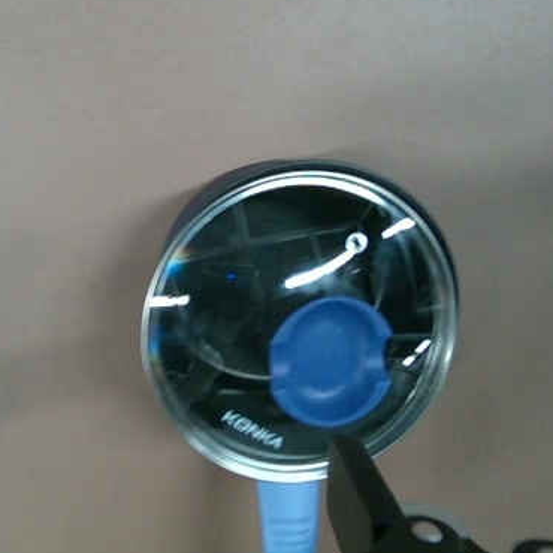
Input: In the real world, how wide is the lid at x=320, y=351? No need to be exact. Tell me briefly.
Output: I'd say 163mm.
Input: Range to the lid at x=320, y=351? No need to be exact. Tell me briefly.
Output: The lid at x=320, y=351 sits about 266mm away.
